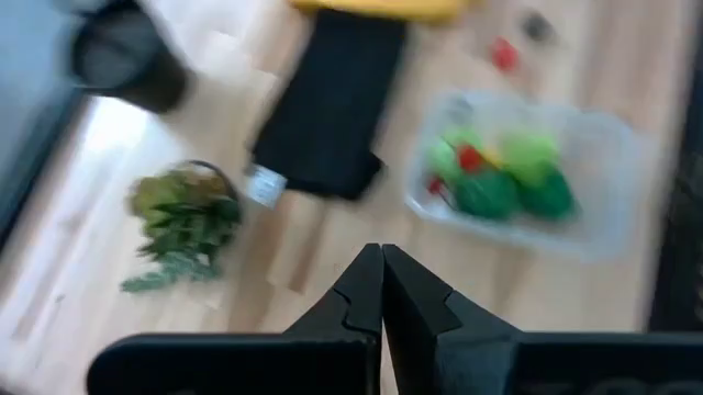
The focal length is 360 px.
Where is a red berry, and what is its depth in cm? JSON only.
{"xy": [469, 157], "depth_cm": 34.2}
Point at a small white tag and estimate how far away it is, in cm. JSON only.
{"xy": [267, 181], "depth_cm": 42.5}
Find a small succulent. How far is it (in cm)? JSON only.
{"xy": [183, 202], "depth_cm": 34.7}
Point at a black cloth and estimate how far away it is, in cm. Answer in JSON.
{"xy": [313, 143], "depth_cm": 42.7}
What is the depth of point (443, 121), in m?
0.412
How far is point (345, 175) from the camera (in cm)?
39.1
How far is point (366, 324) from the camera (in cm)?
6.0
